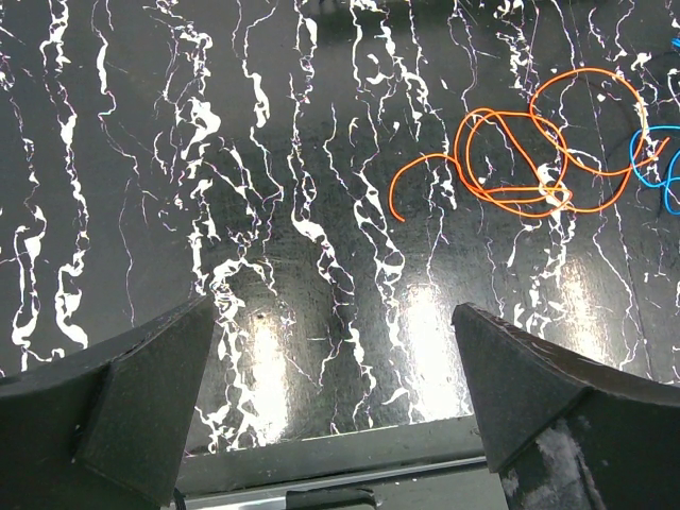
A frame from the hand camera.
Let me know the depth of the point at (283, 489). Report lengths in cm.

34.3

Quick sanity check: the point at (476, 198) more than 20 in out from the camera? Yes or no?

no

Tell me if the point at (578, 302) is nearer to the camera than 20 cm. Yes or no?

no

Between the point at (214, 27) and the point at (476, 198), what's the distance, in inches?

11.4

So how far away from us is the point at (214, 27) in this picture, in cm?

38.4

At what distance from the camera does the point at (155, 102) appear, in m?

0.375

